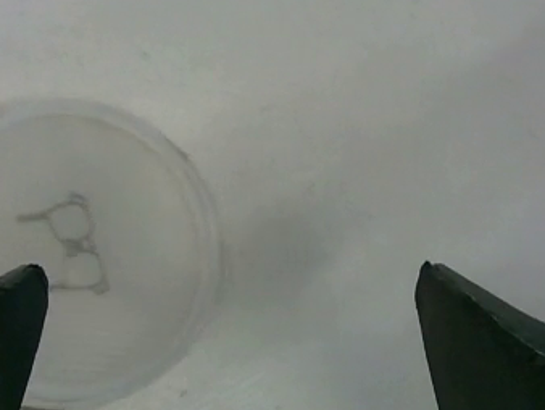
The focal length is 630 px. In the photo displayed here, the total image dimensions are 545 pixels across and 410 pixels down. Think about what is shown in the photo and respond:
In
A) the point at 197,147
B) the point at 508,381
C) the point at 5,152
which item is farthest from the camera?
the point at 197,147

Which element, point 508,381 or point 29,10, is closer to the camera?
point 508,381

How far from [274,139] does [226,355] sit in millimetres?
134

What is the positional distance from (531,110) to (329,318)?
0.757 feet

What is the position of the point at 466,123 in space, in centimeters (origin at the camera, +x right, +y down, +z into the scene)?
(14.1, -5.9, 45.2)

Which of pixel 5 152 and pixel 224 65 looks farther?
pixel 224 65

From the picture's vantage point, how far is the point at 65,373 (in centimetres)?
32.0

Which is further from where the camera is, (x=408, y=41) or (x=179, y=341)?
(x=408, y=41)

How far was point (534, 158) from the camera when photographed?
1.548 ft

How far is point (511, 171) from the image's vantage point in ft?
1.517

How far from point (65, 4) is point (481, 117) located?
0.969 feet

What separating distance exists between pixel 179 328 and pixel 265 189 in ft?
0.318

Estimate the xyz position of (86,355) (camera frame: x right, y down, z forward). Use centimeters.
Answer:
(-9.6, 7.8, 32.9)

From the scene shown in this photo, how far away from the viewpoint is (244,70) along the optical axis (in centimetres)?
39.2

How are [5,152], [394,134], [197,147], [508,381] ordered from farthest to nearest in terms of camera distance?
1. [394,134]
2. [197,147]
3. [5,152]
4. [508,381]

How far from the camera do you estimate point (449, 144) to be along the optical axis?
444 mm

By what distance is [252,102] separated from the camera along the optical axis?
1.287 ft

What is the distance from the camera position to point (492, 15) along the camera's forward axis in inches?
18.59

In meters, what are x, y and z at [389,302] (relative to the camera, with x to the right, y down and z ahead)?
(0.076, 0.063, 0.413)

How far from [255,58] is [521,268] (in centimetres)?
24.3

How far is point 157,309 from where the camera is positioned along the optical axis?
14.02 inches

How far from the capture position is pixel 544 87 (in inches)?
19.04

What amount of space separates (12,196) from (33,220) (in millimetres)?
17
